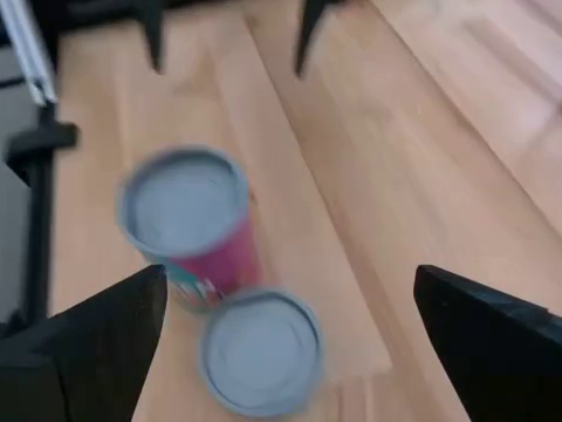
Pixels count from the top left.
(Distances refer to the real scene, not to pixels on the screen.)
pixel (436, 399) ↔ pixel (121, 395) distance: 180 mm.
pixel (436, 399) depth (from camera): 201 mm.
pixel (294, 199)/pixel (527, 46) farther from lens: Pixel (527, 46).
